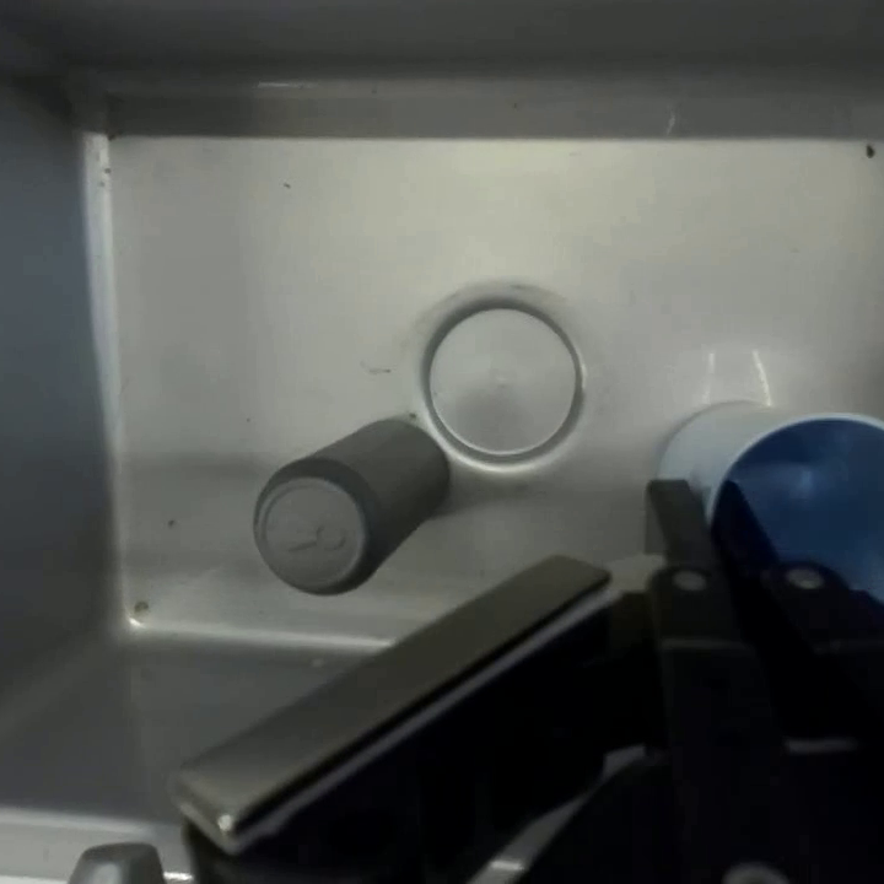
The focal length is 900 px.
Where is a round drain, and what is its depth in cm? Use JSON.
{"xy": [501, 376], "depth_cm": 22.6}
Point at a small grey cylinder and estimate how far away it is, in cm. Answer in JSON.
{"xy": [349, 499], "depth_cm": 17.1}
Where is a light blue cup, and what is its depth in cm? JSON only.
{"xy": [845, 486], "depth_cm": 19.1}
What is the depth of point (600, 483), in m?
0.227
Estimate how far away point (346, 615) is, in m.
0.237
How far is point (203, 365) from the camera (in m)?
0.231
